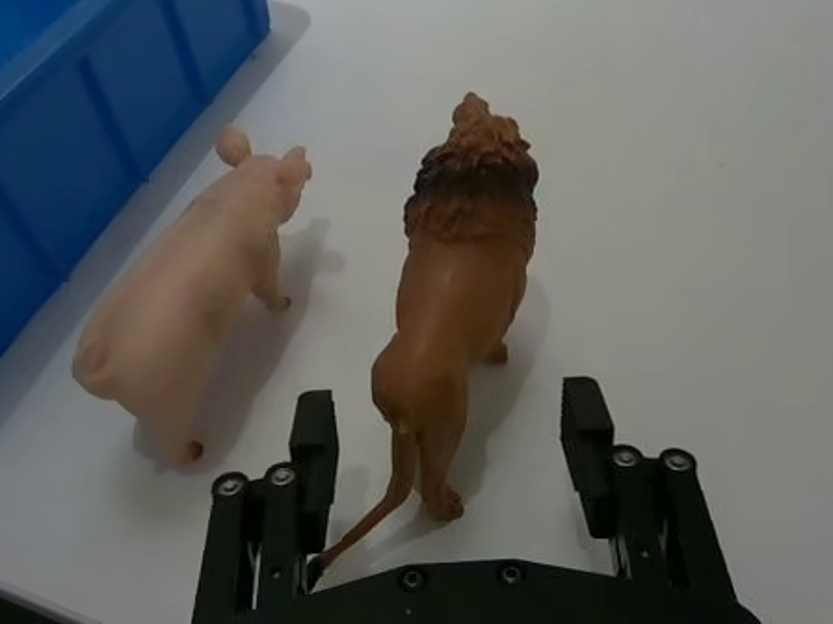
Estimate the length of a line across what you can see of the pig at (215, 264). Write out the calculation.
Physical span ≈ 8.2 cm
Opposite edges: (130, 411), (279, 156)
Span in pixels = √((279 - 130)² + (411 - 156)²) = 295 px
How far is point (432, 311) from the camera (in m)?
0.164
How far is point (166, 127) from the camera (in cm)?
27.6
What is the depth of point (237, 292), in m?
0.192
